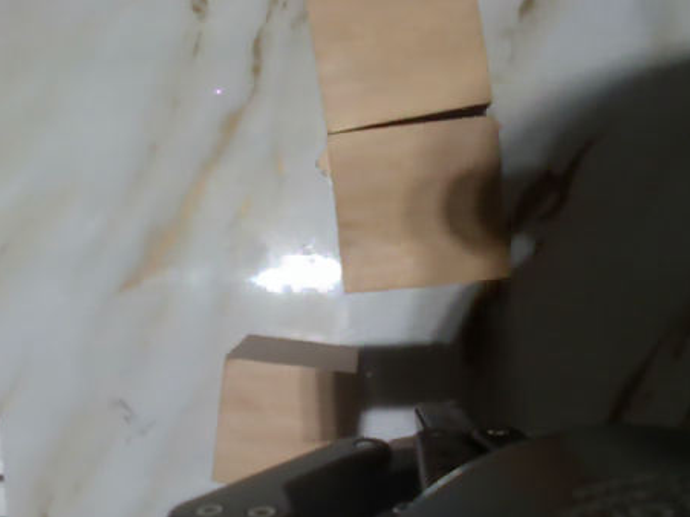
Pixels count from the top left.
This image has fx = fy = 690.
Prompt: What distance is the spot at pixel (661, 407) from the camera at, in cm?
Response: Approximately 29.9cm.

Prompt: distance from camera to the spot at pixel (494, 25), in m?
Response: 0.300m, roughly.

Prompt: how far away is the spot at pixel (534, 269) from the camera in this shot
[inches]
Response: I'd say 11.8in.

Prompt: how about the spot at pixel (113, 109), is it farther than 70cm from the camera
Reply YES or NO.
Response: NO

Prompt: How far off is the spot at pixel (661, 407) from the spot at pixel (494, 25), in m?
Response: Around 0.178m, point to point.

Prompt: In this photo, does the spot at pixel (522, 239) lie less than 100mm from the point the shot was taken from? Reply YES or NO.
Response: NO

